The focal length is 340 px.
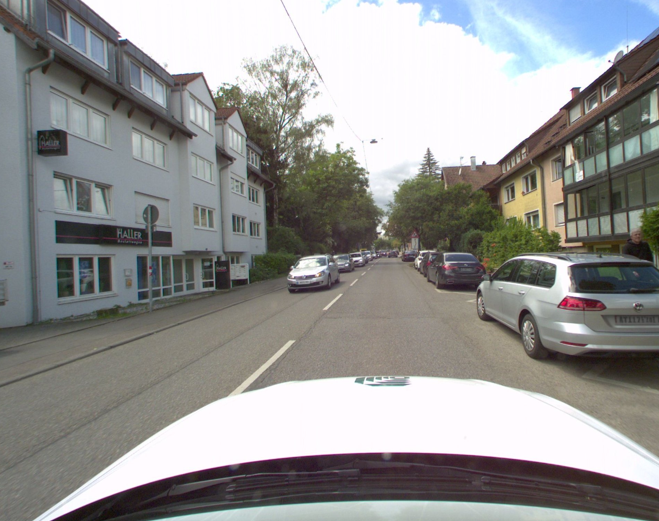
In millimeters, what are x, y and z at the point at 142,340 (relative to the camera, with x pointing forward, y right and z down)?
(7469, -3686, 1572)

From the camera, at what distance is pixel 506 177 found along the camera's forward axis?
2542cm

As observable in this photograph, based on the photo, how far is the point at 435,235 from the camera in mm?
25245

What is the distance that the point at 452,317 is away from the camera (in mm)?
7251

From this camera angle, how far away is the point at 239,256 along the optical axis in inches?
962

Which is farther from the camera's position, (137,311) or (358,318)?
(137,311)

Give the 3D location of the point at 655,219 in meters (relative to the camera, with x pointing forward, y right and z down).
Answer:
(6.16, 6.89, -0.84)

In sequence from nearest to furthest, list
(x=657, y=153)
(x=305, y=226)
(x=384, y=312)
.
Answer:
1. (x=384, y=312)
2. (x=657, y=153)
3. (x=305, y=226)

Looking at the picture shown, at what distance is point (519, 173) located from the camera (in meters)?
23.7

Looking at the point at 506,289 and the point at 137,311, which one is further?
the point at 137,311

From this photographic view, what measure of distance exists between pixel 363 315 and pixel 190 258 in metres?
14.8

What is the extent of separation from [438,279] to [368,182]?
2982 centimetres

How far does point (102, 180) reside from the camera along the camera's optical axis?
13471 millimetres

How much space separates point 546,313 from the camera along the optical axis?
4007mm

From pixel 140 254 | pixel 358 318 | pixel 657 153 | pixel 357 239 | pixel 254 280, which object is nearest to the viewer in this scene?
pixel 358 318

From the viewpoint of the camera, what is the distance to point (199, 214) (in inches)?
742

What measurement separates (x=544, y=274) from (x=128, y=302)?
1480cm

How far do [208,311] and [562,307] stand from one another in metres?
9.52

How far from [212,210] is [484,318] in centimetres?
1693

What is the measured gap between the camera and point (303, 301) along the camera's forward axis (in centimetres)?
1109

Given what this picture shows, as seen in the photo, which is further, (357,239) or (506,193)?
(357,239)

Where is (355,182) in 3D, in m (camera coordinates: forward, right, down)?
(38.00, 3.19, -8.83)

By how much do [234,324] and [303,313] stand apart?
64.0 inches
